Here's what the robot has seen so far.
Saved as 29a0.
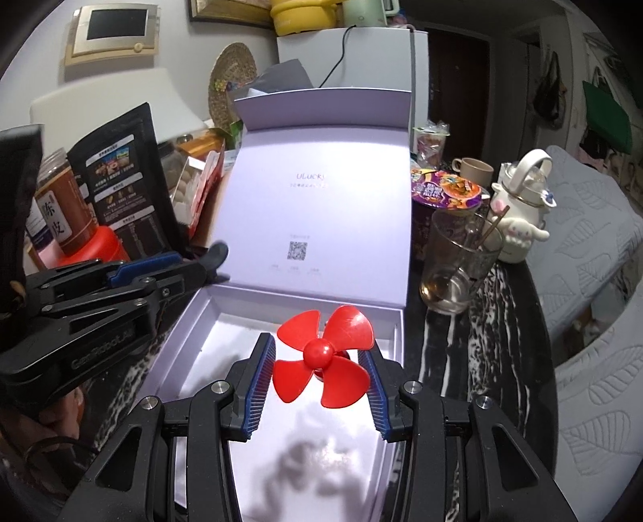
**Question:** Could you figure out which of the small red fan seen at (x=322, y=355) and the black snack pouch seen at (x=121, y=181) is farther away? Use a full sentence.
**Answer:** Comparing the black snack pouch seen at (x=121, y=181) and the small red fan seen at (x=322, y=355), the more distant object is the black snack pouch.

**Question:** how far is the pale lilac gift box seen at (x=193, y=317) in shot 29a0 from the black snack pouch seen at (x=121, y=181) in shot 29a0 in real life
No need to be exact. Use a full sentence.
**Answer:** distance from the black snack pouch seen at (x=121, y=181) in shot 29a0 to the pale lilac gift box seen at (x=193, y=317) in shot 29a0 is roughly 206 mm

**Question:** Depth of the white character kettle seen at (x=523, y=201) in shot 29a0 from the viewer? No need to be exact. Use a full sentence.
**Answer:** The picture puts the white character kettle seen at (x=523, y=201) in shot 29a0 at a depth of 252 mm.

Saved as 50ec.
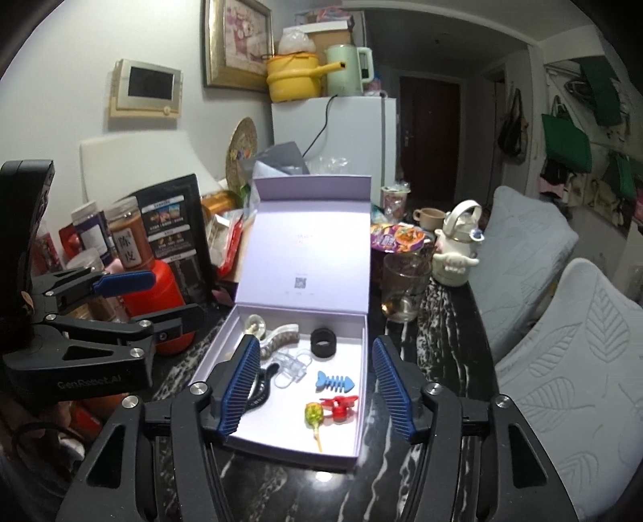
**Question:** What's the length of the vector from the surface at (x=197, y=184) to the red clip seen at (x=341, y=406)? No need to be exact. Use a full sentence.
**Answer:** The straight-line distance between the surface at (x=197, y=184) and the red clip seen at (x=341, y=406) is 417 mm.

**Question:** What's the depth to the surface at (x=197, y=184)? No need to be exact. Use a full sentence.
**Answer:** Along the camera's viewing axis, the surface at (x=197, y=184) is 379 mm out.

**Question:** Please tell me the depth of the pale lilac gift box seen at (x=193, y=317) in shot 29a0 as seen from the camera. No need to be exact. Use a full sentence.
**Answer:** The distance from the camera to the pale lilac gift box seen at (x=193, y=317) in shot 29a0 is 249 mm.

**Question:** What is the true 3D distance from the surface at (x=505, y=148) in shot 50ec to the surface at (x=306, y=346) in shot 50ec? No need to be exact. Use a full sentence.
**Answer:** Measured point to point, the surface at (x=505, y=148) in shot 50ec and the surface at (x=306, y=346) in shot 50ec are 2143 mm apart.

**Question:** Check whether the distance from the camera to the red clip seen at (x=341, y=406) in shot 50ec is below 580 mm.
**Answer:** Yes.

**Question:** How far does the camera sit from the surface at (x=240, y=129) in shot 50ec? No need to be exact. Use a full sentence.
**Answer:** From the lens, the surface at (x=240, y=129) in shot 50ec is about 563 mm away.

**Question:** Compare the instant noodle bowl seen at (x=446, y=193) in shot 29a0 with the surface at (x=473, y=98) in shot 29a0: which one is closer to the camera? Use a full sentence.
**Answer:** The instant noodle bowl seen at (x=446, y=193) in shot 29a0 and the surface at (x=473, y=98) in shot 29a0 differ in depth, and the closer of them is the instant noodle bowl seen at (x=446, y=193) in shot 29a0.

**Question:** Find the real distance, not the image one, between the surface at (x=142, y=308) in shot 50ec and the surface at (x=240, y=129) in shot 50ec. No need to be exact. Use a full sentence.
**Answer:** The vector from the surface at (x=142, y=308) in shot 50ec to the surface at (x=240, y=129) in shot 50ec has a length of 513 mm.

